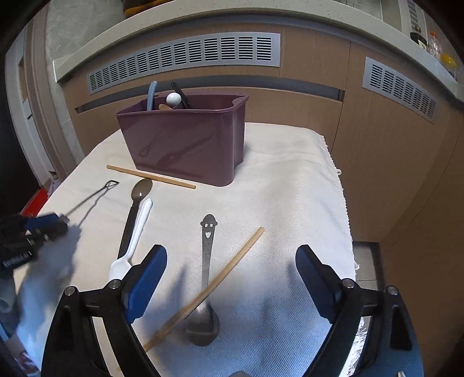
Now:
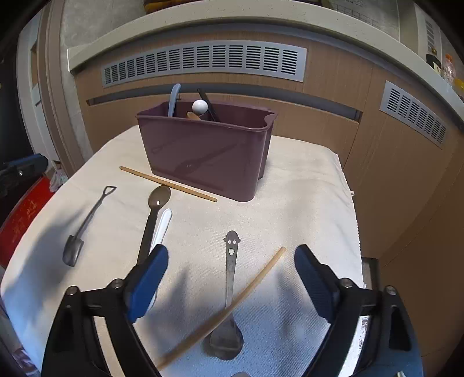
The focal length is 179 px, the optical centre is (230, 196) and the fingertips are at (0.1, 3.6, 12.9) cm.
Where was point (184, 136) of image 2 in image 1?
[158, 127]
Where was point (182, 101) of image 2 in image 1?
[160, 97]
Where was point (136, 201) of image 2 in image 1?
[120, 195]
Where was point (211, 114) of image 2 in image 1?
[185, 105]
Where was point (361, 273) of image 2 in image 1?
[352, 252]
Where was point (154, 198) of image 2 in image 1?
[137, 191]
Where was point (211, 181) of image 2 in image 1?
[190, 170]
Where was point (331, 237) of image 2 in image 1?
[315, 216]
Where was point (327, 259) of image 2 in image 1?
[311, 238]
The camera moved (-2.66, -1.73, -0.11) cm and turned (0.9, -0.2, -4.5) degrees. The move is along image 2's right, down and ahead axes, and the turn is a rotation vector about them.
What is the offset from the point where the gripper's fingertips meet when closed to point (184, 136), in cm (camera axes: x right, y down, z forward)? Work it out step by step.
Match in image 1: (158, 127)
Lens distortion: too large to triangulate
Estimated depth ≈ 19.8 cm
Right of the camera ≈ -5.5 cm
Down from the camera ≈ -7.2 cm
From the fingertips = (right, down, depth) - fingertips = (-5.5, -7.2, 19.8) - (0.1, 3.6, 12.9) = (-5.6, -10.8, 6.9) cm
Is that point where the fingertips would close? no
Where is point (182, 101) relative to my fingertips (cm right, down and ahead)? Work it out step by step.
Match in image 1: (160, 97)
Lens distortion: too large to triangulate
Estimated depth ≈ 24.8 cm
Right of the camera ≈ -7.6 cm
Down from the camera ≈ -15.1 cm
From the fingertips = (right, down, depth) - fingertips = (-7.6, -15.1, 24.8) - (0.1, 3.6, 12.9) = (-7.7, -18.7, 11.9) cm
Is that point where the fingertips would close? no
